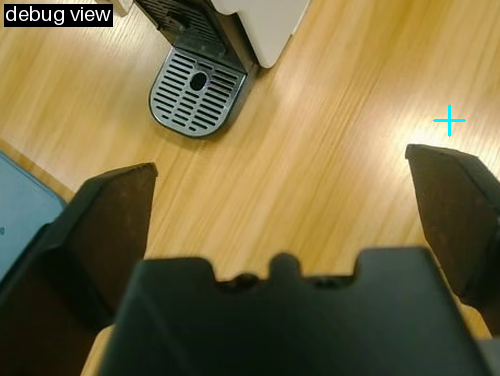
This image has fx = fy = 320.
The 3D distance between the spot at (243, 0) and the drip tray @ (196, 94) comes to 10.7 centimeters.
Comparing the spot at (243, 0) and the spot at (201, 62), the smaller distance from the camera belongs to the spot at (243, 0).
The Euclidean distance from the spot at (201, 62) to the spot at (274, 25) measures 7.9 centimeters.
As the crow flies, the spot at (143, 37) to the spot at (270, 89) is 15.8 centimeters.
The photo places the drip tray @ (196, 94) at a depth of 31.2 centimeters.
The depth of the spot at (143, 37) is 36.7 centimeters.
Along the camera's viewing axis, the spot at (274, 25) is 28.0 centimeters out.
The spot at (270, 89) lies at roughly 32.2 centimeters from the camera.
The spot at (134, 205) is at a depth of 10.9 centimeters.
